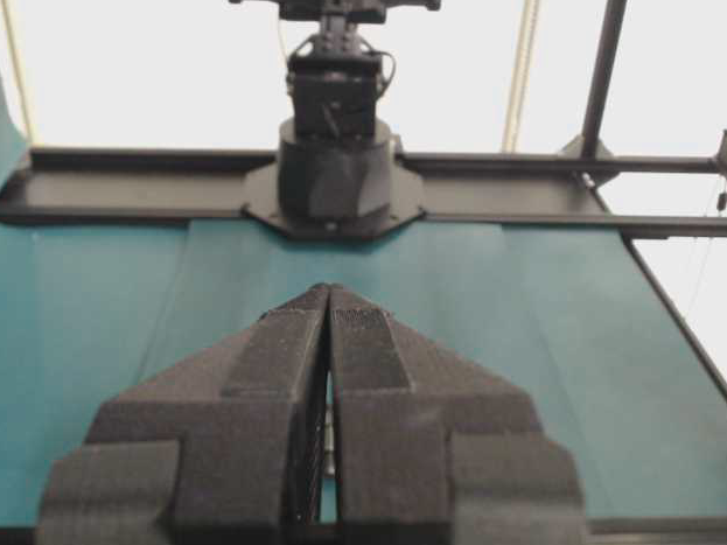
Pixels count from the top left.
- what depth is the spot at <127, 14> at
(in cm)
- About 100.1 centimetres
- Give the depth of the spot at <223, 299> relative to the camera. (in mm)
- About 573 millimetres
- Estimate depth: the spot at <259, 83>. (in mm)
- About 1071 millimetres
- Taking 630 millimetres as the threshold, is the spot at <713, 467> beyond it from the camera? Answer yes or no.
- No
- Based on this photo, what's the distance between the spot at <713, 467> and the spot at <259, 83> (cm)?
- About 82.1 centimetres
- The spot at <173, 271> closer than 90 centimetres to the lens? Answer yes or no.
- Yes
